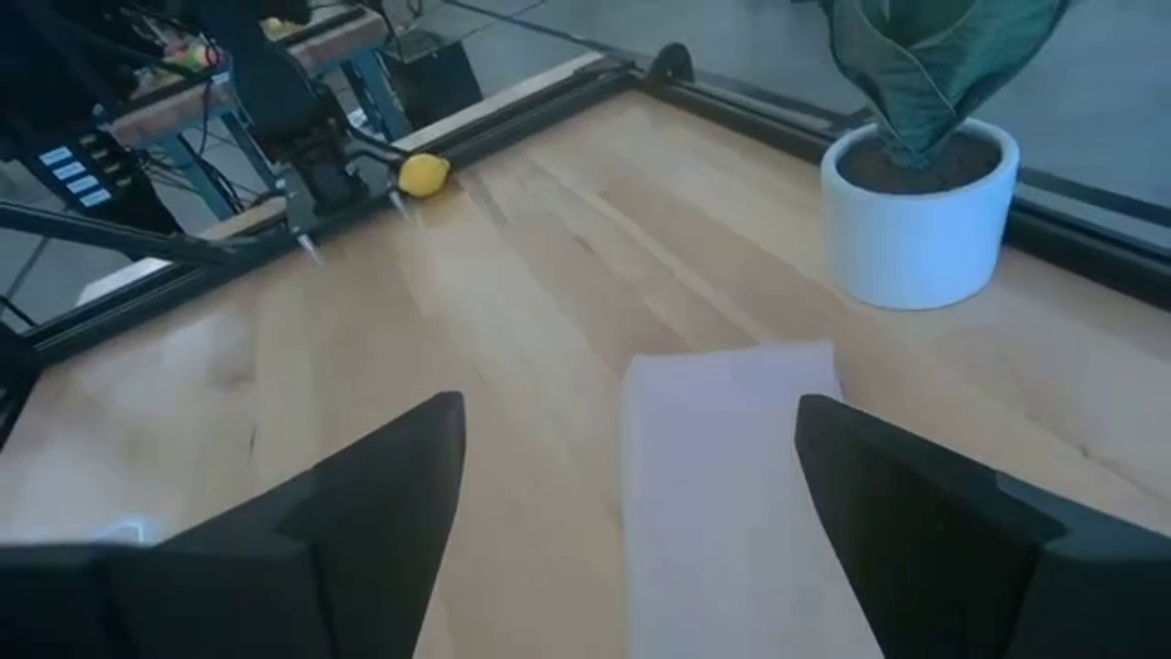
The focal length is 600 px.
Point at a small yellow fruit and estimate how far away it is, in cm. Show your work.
Pixel: (425, 171)
Opposite edges: (399, 175), (445, 175)
Apparent size = 445 − 399 = 46 px
Actual size ≈ 4.9 cm
Distance from the camera = focal length × actual size / apparent size = 600 × 4.9 / 46 = 63.9 cm
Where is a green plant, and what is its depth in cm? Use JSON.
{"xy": [928, 54], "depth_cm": 25.0}
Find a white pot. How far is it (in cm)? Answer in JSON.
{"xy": [912, 240], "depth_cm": 30.9}
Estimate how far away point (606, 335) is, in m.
0.40
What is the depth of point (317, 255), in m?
0.61
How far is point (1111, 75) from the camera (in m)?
1.82
